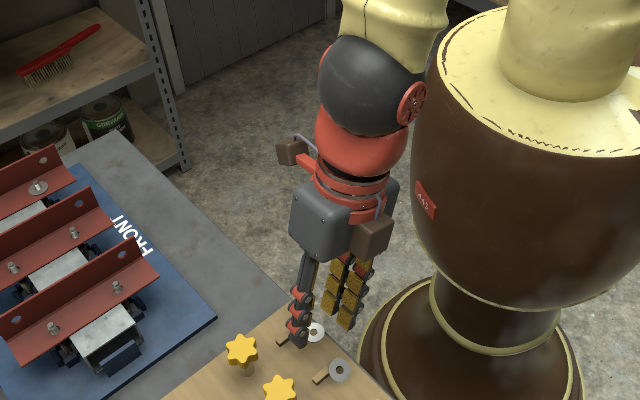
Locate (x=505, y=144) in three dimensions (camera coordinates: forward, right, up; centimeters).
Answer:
(67.4, 21.7, 6.5)

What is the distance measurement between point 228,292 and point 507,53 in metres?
0.448

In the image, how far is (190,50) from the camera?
2.315 meters

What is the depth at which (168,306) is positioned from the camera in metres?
0.672

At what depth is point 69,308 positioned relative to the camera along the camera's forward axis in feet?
2.024

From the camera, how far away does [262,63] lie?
251.3cm

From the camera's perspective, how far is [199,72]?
2407 mm

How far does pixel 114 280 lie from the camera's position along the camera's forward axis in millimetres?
640

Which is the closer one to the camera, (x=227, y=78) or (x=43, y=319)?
(x=43, y=319)

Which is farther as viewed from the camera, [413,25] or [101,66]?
[101,66]

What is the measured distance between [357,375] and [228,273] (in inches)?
8.19

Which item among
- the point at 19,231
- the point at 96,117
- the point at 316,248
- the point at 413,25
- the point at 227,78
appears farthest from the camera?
the point at 227,78

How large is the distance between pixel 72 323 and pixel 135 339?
0.069m

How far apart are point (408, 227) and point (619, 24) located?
1279mm

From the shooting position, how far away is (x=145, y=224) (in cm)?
76.8

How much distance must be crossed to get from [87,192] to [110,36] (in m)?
1.282

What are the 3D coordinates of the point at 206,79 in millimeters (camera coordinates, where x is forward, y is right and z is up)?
(2443, -481, 511)

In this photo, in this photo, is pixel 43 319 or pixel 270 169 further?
pixel 270 169

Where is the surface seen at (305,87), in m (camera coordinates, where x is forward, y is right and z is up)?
(2.388, -0.060, 0.466)

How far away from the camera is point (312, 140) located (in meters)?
2.164

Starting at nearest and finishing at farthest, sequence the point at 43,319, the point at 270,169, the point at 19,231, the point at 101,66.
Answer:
the point at 43,319 < the point at 19,231 < the point at 101,66 < the point at 270,169

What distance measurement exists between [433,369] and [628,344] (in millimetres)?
692

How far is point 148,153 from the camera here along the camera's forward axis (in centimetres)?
199.0
